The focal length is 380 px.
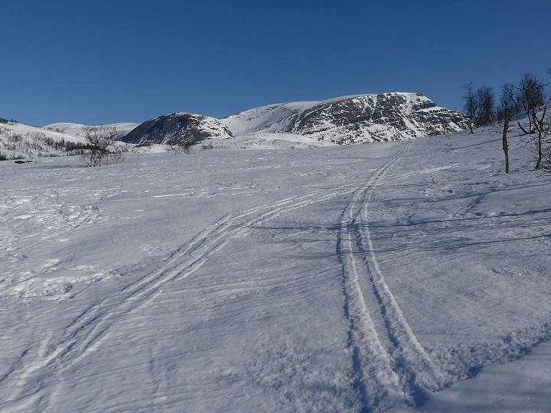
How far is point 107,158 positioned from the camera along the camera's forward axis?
2800cm

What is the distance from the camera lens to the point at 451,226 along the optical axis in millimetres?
8402

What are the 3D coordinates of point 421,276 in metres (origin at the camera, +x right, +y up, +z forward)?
(2.24, -1.09, 5.89)

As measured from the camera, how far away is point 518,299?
187 inches

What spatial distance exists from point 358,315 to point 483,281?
2.03 meters

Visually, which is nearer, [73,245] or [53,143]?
[73,245]

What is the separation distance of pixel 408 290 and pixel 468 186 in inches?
347

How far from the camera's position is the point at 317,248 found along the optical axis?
7.75 metres

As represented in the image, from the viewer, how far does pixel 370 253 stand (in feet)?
23.5

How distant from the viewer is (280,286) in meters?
6.02

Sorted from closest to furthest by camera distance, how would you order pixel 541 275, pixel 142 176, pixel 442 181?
pixel 541 275 → pixel 442 181 → pixel 142 176

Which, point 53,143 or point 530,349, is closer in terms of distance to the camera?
point 530,349

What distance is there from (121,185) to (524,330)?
15941 millimetres

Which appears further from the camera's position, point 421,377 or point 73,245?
point 73,245

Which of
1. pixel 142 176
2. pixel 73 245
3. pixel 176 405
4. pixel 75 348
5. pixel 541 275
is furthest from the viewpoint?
pixel 142 176

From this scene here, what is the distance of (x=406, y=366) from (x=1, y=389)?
163 inches

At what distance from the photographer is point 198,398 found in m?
3.55

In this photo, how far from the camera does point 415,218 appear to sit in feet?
30.9

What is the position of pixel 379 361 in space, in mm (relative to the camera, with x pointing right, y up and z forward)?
(1044, -1570, 3801)

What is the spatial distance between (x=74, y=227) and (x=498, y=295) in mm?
10003

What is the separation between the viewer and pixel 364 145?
125ft

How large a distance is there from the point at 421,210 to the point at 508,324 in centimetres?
628

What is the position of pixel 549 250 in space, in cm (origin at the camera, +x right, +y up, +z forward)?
(450, -73, 633)
